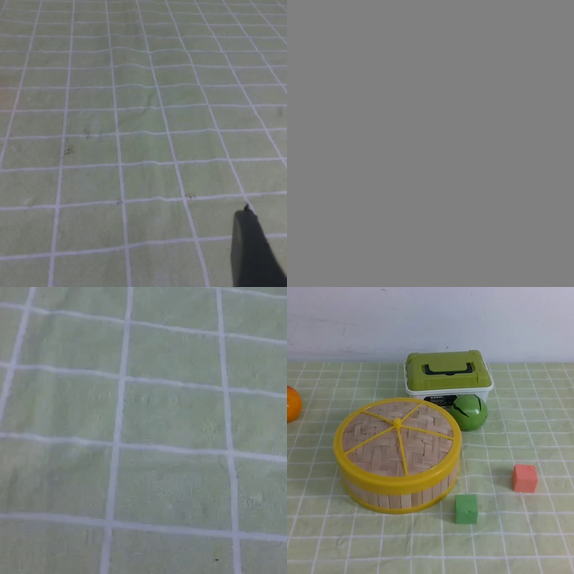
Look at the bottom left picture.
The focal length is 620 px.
Input: Pixel x=167, y=414 — depth? Report lengths in inches. Round it. Answer in a sentence.
Output: Pixel x=167, y=414 sits 11 inches from the camera.
Input: Judging from the image, how far is pixel x=142, y=533 from pixel x=116, y=326? Report lengths in inches. Round it. Answer in a sentence.
Output: The actual distance between pixel x=142, y=533 and pixel x=116, y=326 is close to 5 inches.
Input: From the camera's point of view, is pixel x=152, y=326 or pixel x=165, y=478 farther away? Answer in a sentence.
Output: Between pixel x=152, y=326 and pixel x=165, y=478, the one that lies farther from the camera is pixel x=152, y=326.
Input: Is the separation between pixel x=116, y=326 and the camera under 30 inches? Write 1 for yes and 0 for no.
Output: 1
Input: Tell me the distance from the viewpoint to pixel x=139, y=345. Report lengths in inches. Round it. Answer in a sentence.
Output: Pixel x=139, y=345 lies at roughly 12 inches from the camera.
Input: Given 23 inches, is pixel x=142, y=533 nearer the camera than that? Write 1 for yes and 0 for no.
Output: 1
Input: How far away does pixel x=163, y=511 sit from the point where this was shot? Report lengths in inches. Round it. Answer in a sentence.
Output: From where the picture was taken, pixel x=163, y=511 is about 9 inches away.
